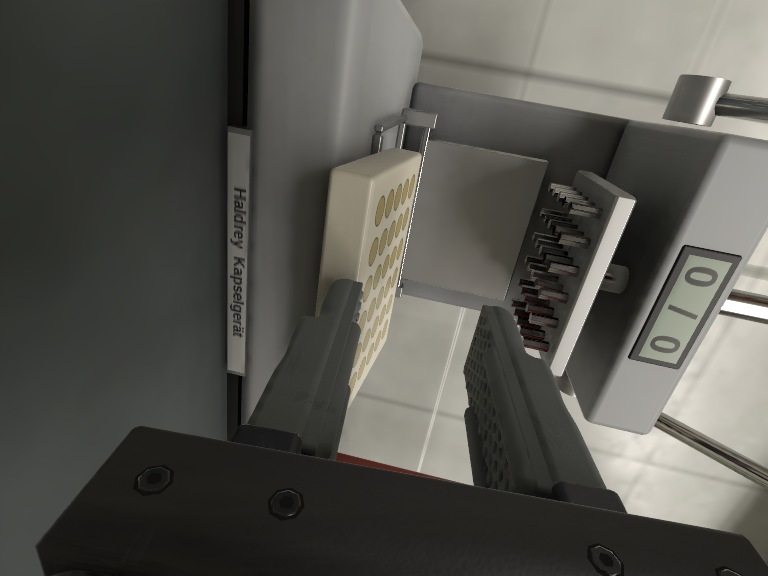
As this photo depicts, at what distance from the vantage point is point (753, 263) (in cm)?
47.2

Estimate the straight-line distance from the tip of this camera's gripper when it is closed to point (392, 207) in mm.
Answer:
52

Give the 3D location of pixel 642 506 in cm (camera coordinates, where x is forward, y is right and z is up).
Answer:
(63.6, 38.5, -32.6)

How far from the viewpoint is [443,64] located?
0.441 m

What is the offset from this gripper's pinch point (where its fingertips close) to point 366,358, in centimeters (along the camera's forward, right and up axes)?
(5.4, -2.0, -2.0)

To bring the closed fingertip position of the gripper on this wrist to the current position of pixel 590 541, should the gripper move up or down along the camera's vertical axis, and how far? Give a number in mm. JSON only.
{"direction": "down", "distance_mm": 21}

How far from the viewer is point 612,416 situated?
0.832 ft

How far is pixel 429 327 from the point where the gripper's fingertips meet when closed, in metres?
0.422

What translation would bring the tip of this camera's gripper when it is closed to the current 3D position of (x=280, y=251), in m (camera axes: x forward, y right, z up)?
(0.024, -0.054, 0.029)

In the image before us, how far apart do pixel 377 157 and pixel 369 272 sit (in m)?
0.048

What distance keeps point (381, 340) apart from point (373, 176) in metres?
0.117

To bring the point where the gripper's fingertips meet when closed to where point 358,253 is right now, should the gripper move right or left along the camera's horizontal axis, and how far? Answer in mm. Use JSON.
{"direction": "left", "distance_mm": 20}

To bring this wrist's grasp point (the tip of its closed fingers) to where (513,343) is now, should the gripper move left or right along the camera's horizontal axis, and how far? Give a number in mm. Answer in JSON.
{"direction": "right", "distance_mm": 27}

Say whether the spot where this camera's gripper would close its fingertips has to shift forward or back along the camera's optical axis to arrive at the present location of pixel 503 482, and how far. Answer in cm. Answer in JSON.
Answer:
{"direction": "back", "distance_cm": 5.8}

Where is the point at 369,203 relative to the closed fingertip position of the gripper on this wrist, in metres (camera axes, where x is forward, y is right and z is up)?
(-0.011, -0.016, 0.042)

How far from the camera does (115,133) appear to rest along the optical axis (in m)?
0.110

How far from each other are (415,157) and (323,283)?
3.08 inches

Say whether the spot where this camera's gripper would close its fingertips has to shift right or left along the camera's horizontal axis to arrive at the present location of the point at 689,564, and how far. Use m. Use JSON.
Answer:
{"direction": "right", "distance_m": 0.031}

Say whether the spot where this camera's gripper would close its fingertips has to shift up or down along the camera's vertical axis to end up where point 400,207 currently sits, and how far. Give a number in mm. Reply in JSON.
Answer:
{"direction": "up", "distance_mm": 50}

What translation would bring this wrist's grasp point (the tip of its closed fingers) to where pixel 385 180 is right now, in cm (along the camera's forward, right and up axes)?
(-0.1, -1.1, 5.2)
